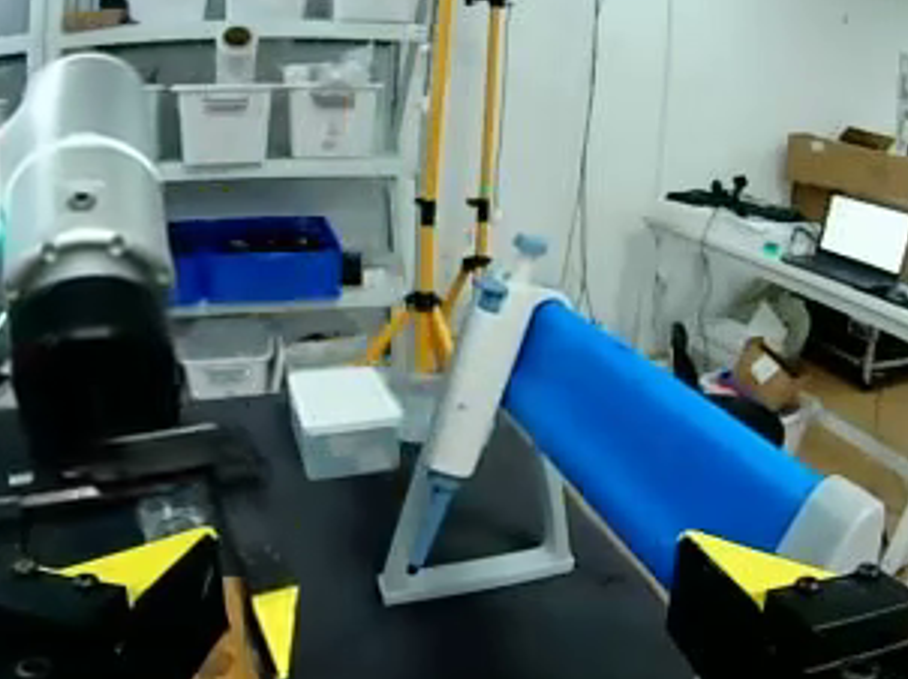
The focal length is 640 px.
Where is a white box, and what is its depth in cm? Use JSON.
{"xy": [350, 413], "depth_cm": 64.0}
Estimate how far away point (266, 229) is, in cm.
226.9
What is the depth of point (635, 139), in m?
2.700
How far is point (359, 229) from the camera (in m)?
2.459
